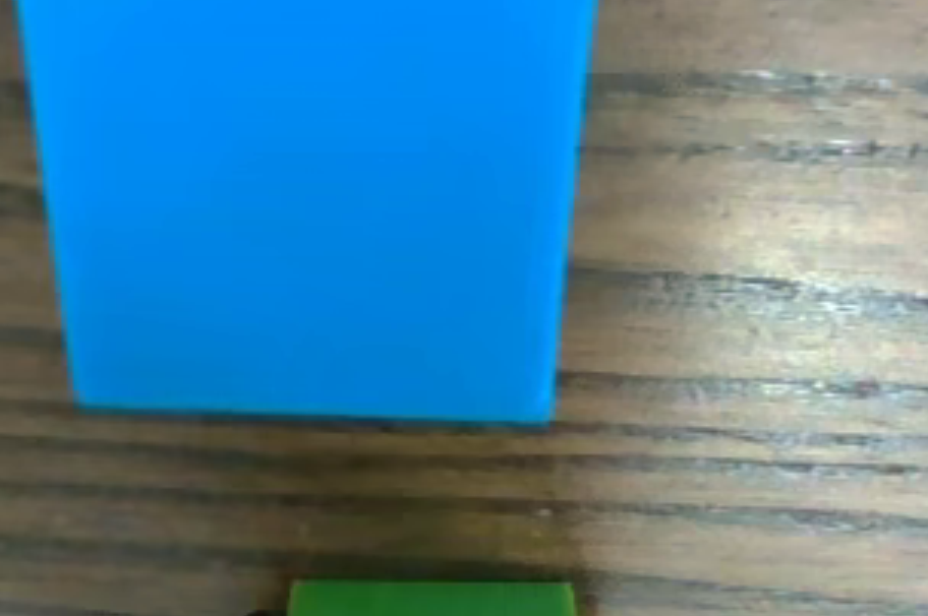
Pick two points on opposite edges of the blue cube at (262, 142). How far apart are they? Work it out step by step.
True span ≈ 2.6 cm
Opposite edges: (39, 135), (576, 153)
Span in pixels = √((576 - 39)² + (153 - 135)²) = 537 px
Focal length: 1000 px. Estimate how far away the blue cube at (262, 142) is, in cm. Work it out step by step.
Depth = focal length × true span / span in pixels = 1000 × 2.6 / 537 = 4.8 cm
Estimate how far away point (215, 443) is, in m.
0.087
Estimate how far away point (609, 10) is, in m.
0.070
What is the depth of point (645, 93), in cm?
7.3
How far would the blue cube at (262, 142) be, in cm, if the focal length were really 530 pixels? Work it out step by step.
Depth = focal length × true span / span in pixels = 530 × 2.6 / 537 = 2.6 cm
